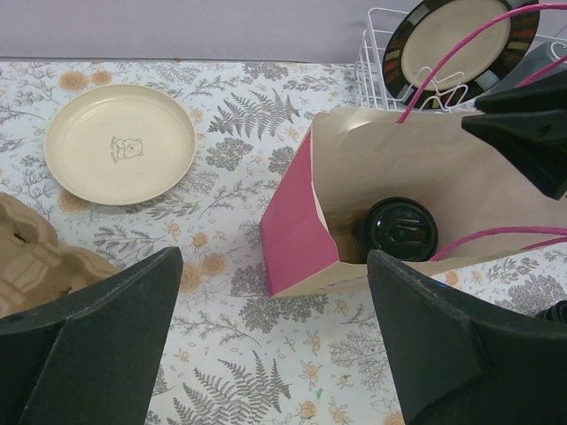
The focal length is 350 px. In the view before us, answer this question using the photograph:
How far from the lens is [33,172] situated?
46.4 cm

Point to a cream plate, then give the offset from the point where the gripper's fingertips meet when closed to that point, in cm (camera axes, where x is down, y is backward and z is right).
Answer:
(120, 142), offset (-12.4, -34.8, -22.3)

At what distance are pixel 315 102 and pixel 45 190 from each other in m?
0.434

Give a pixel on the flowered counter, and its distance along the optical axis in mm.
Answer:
(248, 354), 426 mm

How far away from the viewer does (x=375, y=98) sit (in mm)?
592

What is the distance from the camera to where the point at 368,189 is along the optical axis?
0.384m

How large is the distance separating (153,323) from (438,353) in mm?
89

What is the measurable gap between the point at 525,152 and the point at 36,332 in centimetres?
26.9

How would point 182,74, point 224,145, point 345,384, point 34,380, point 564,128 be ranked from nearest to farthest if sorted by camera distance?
1. point 34,380
2. point 564,128
3. point 345,384
4. point 224,145
5. point 182,74

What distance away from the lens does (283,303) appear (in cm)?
45.8

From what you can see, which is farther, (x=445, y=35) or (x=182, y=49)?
(x=182, y=49)

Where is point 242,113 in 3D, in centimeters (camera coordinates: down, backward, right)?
(-16.6, -56.4, -5.6)

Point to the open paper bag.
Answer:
(301,227)

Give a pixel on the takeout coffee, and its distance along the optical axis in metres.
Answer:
(399, 229), 0.388 metres

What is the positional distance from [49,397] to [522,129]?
242 mm

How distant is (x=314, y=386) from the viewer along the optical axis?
1.398 ft

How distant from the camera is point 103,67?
55.0 cm

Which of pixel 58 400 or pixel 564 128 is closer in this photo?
pixel 58 400

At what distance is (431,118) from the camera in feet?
0.883

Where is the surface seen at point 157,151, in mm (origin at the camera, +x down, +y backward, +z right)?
(-93, -503, -173)

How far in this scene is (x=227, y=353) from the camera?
42.2 cm
